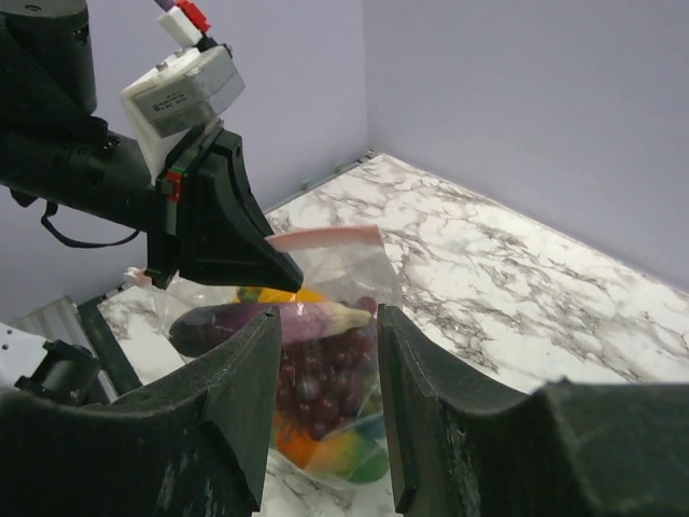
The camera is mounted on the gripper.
Would you say the purple eggplant is left or right of the gripper?
left
How much distance separates the camera from the purple eggplant?
31.7 cm
